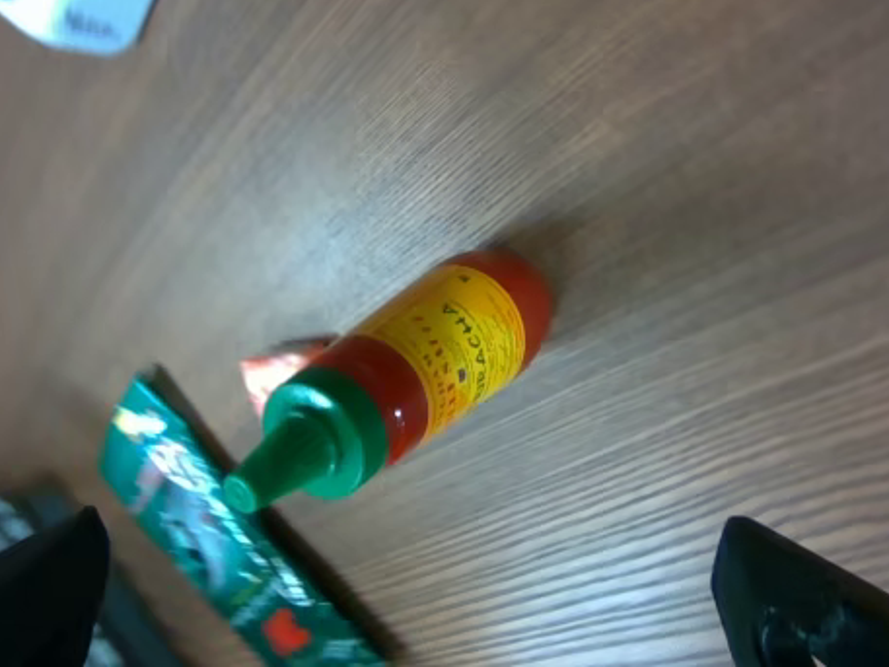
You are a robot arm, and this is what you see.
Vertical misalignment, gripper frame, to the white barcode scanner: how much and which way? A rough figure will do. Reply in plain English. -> 83 mm up in the wrist view.
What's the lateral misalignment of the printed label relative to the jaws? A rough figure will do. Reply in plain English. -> Roughly 15 mm right.
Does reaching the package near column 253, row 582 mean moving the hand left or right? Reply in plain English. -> The answer is left.
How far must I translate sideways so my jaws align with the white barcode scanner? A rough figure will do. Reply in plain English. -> Should be 185 mm left.
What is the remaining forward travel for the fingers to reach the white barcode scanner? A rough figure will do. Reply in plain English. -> The white barcode scanner is 313 mm ahead.
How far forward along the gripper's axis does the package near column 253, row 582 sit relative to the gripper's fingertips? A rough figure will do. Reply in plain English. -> 273 mm more.
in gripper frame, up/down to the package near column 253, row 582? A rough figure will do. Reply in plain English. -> Moving 306 mm down aligns it.
